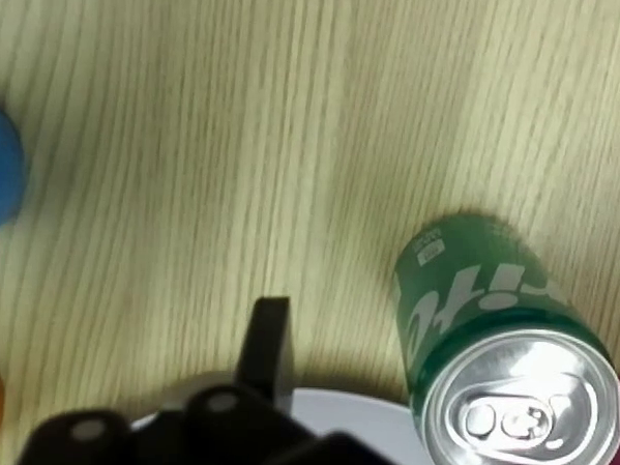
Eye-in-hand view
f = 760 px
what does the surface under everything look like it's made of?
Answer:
It looks like light wood or a wood-grain laminate.
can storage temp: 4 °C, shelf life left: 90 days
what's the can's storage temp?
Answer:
4 °C
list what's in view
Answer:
green soda can, white round-edged object, black gripper, wood-grain surface, partial blue object, bits of orange and red at the edges
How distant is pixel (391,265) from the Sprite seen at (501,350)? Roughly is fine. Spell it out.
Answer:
eleven centimetres
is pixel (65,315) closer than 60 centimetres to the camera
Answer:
yes
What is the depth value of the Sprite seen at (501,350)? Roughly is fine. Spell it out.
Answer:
twenty centimetres
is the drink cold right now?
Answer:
Can't tell its temperature from a photo.
